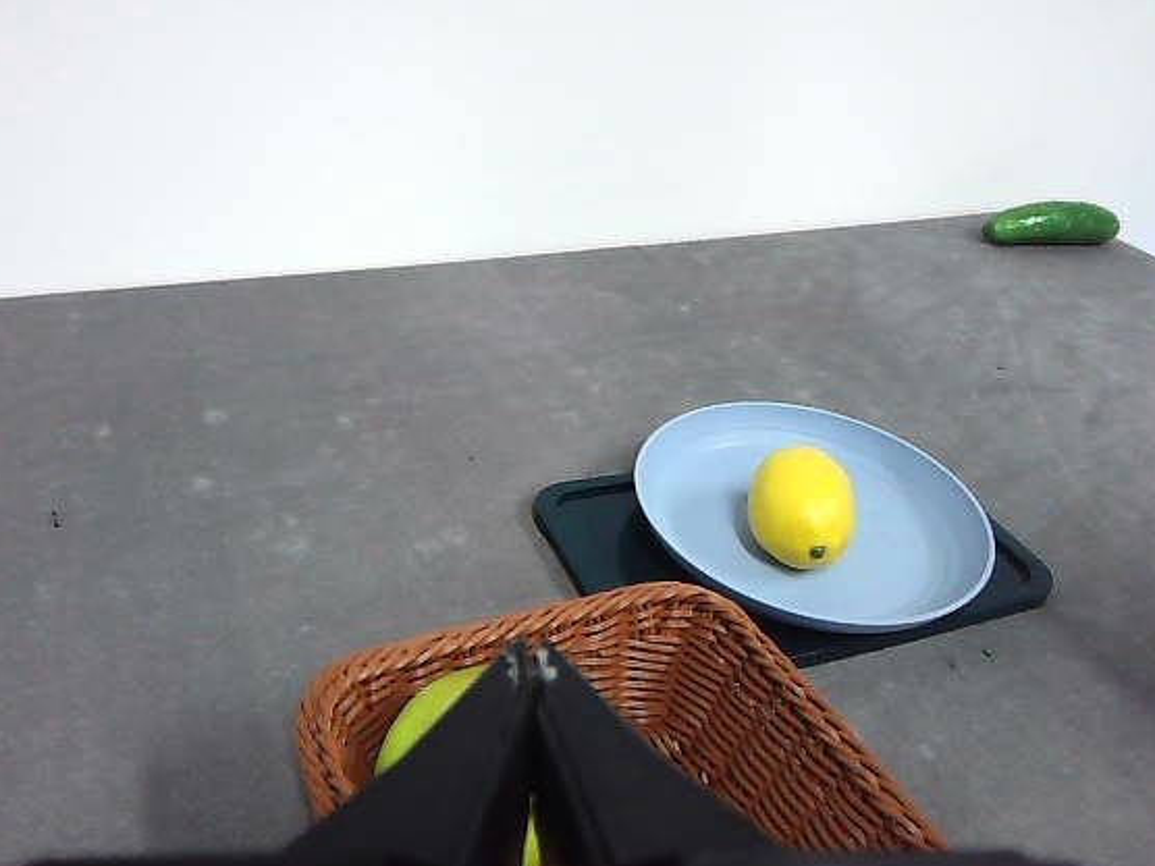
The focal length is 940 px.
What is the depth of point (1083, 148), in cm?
107.9
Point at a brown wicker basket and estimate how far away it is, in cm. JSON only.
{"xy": [723, 692], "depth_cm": 40.8}
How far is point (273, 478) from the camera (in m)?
0.56
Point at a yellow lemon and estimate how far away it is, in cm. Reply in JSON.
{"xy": [804, 505], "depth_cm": 49.8}
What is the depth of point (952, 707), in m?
0.47
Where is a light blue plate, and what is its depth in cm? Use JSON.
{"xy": [910, 567], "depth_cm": 54.0}
